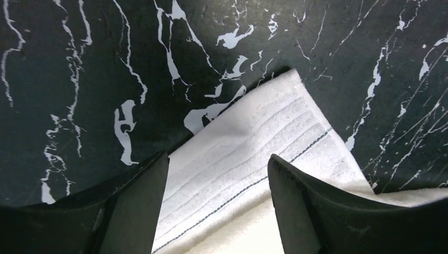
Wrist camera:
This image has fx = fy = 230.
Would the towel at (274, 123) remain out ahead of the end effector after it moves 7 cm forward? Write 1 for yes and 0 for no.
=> 0
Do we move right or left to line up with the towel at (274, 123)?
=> right
